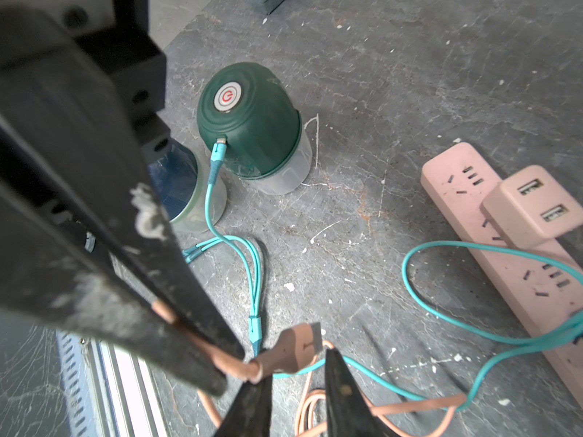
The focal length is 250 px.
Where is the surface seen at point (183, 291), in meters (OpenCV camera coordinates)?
(-0.026, 0.017, 0.062)

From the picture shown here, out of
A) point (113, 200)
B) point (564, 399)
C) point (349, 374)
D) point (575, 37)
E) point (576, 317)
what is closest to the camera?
point (113, 200)

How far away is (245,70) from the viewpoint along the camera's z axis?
0.201 meters

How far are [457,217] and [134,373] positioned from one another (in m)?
0.381

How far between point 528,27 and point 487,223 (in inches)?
8.17

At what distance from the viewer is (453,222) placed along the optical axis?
0.667 feet

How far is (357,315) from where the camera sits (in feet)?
0.747

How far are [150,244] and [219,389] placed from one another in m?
0.042

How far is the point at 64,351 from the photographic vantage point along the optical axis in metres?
0.352

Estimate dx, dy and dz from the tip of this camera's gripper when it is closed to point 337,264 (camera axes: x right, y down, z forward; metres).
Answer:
(0.043, -0.008, 0.152)

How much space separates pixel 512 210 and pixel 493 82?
0.162 m

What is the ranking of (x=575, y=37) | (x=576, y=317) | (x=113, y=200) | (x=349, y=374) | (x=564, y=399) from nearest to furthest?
(x=113, y=200) < (x=349, y=374) < (x=576, y=317) < (x=564, y=399) < (x=575, y=37)

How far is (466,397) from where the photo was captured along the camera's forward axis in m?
0.183

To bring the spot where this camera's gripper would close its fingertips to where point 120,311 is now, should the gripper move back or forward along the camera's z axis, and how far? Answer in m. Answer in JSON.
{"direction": "back", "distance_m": 0.040}

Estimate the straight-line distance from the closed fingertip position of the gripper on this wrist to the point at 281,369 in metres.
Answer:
0.013

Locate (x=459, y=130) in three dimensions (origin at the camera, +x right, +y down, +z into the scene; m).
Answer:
(0.167, -0.081, 0.235)

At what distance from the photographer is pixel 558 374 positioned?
16.4cm

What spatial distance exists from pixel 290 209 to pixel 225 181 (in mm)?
104

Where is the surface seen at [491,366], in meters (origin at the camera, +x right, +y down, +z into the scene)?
(0.156, 0.107, 0.183)

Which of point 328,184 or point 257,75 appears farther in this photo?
point 328,184

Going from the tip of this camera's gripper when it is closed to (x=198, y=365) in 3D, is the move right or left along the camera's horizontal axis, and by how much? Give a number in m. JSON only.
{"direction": "left", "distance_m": 0.029}

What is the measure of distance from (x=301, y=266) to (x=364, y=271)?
0.214 feet

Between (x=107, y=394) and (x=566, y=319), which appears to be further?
(x=107, y=394)

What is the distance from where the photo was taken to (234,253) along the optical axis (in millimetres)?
295

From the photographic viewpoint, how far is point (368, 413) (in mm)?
62

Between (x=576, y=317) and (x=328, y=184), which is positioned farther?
(x=328, y=184)

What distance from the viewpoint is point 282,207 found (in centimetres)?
28.7
